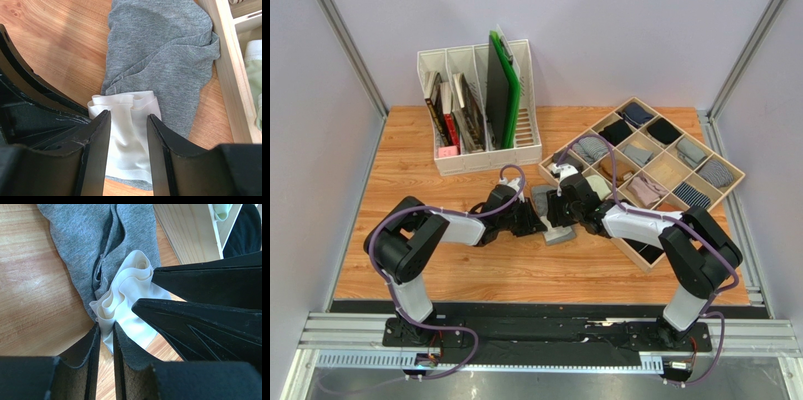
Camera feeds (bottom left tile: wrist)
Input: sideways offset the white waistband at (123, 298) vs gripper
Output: 13 mm right.
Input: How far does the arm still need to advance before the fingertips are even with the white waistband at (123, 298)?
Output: 10 mm.
